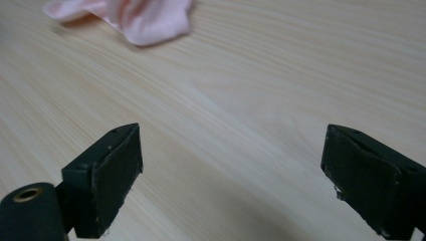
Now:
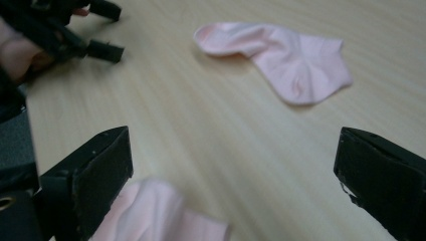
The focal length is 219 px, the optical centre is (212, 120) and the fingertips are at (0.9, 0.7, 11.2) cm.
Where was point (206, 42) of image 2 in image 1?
[58, 12]
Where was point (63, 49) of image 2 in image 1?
out of view
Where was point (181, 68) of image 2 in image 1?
[41, 42]
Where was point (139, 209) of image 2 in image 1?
out of view
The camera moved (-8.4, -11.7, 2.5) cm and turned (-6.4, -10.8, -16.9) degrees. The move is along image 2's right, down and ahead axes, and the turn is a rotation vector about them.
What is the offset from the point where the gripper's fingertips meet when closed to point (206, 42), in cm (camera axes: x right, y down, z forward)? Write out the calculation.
Same point in image 1: (58, 12)
Lens distortion: small
Corrected for the turn = (58, 12) rotated by (6.4, 10.8, 16.9) degrees = (143, -42)
Shift in y = -42 − 42 = -84 px
Pixels from centre = -42 − 120 = -162 px
Depth = (focal length × move down − pixels from centre × move ahead) / shift = (219 × (-11.7) − (-162) × 2.5) / (-84) = (-2562.3 − (-405)) / (-84) = -2157.3 / (-84) = 25.7 cm
Right of the camera = (x − centre x) × depth / focal length = (206 − 212) × 25.7 / 219 = -0.7 cm
Down from the camera = (y − centre y) × depth / focal length = (42 − 120) × 25.7 / 219 = -9.2 cm
Offset = (right, down, depth) − fingertips = (-0.7, -9.2, 25.7) − (0.9, 0.7, 11.2) = (-1.6, -9.9, 14.5) cm
Between the fingers? no
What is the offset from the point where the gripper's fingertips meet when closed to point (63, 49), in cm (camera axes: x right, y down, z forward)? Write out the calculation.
Same point in image 1: out of view, so can't triangulate
Depth by eye ≈ 23.7 cm
Right of the camera ≈ -16.3 cm
Down from the camera ≈ -7.7 cm
Offset = (right, down, depth) − fingertips = (-16.3, -7.7, 23.7) − (0.9, 0.7, 11.2) = (-17.2, -8.4, 12.5) cm
Between the fingers? no
